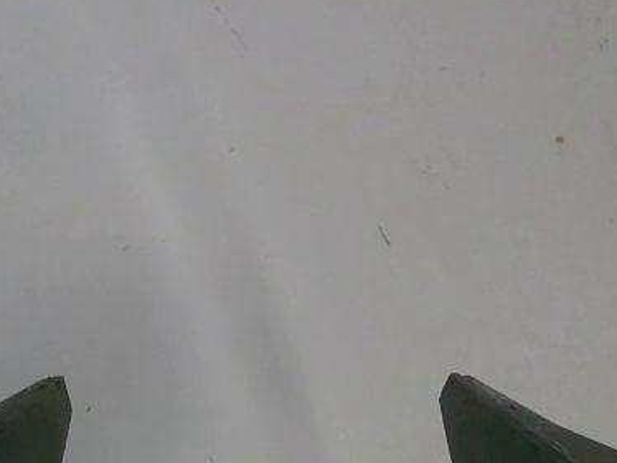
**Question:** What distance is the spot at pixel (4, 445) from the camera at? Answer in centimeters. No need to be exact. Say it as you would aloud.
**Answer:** Eleven centimetres

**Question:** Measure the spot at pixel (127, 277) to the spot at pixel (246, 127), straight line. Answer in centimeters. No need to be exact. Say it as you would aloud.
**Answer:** Nine centimetres

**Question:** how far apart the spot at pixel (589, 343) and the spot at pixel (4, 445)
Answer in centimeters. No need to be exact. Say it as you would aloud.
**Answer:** Twenty-nine centimetres

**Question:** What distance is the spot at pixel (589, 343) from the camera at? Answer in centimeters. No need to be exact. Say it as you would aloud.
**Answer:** Thirty-two centimetres

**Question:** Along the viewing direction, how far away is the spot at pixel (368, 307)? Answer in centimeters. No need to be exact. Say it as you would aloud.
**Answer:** Thirty centimetres

